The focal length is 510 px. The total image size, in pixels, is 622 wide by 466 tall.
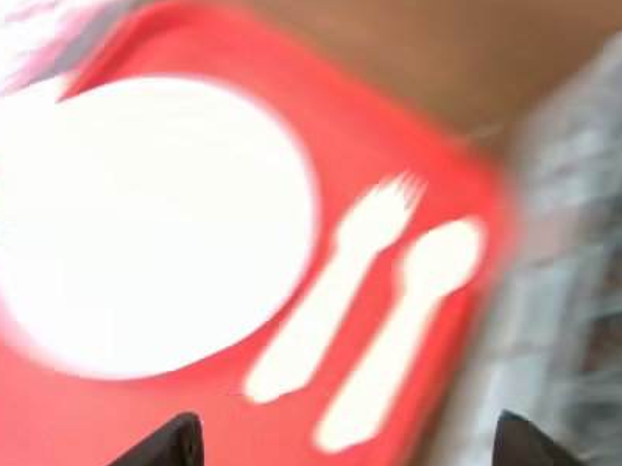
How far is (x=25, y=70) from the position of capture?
1.159 feet

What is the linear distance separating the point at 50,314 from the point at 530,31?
42.2 cm

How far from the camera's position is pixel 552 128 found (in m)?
0.32

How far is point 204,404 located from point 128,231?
0.392ft

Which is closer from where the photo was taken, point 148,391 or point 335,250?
point 148,391

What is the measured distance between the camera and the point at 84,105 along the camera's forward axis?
13.73 inches

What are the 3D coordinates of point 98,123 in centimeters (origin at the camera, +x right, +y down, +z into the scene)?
(-13.9, -7.2, 34.7)

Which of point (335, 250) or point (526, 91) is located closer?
point (335, 250)

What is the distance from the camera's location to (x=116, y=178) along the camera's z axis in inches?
13.38

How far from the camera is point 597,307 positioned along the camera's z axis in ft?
1.09

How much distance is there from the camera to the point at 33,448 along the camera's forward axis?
0.29 metres

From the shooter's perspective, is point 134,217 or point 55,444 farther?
point 134,217

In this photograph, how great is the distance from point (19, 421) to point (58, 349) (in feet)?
0.14

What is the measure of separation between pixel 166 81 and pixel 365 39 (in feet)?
0.51

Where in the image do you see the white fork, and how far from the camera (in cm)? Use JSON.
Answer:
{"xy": [331, 300], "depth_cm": 32.4}

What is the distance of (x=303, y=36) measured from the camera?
0.40 meters

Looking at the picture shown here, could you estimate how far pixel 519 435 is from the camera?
0.08 metres

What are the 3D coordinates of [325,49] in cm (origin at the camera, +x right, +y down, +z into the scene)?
(1.2, -14.2, 39.6)
